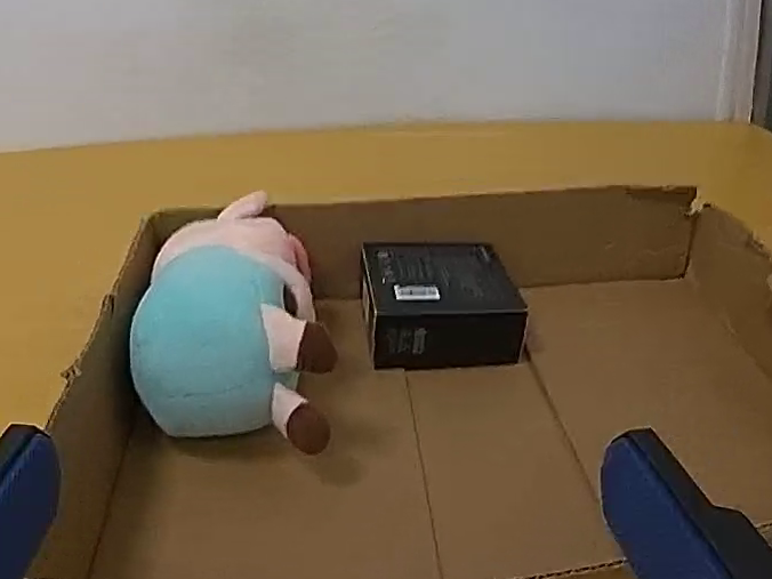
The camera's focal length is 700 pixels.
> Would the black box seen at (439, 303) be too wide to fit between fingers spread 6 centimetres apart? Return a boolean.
true
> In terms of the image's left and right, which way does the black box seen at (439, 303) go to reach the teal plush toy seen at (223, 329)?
left
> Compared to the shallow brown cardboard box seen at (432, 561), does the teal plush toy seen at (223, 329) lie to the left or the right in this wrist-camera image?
left
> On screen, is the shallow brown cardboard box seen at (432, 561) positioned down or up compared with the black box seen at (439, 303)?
down
